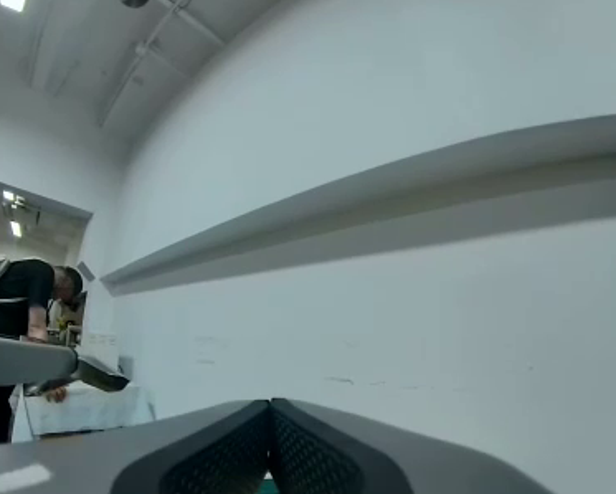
At what distance from the camera does the surface at (86, 111) appear (metres)? Roughly is fine.

1.9

what is distance of the surface at (332, 139) to the camera
(Unit: metres) Roughly is fine.

0.7

I'm trying to figure out if the surface at (70, 237) or the surface at (101, 220) is closer to the camera. Which?

surface at (101, 220)

